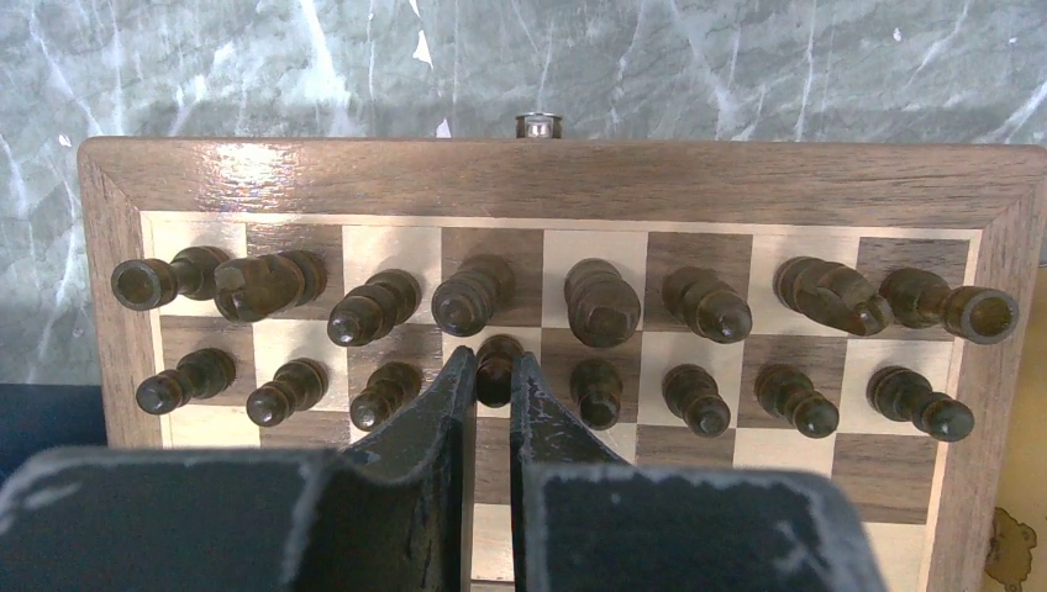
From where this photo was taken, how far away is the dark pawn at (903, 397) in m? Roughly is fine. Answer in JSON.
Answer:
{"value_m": 0.15}
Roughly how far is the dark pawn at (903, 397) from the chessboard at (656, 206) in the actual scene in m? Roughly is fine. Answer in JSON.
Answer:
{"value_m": 0.09}
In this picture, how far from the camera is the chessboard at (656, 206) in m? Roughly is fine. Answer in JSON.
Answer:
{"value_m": 0.16}
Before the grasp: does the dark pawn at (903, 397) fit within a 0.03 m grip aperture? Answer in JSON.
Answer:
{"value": true}
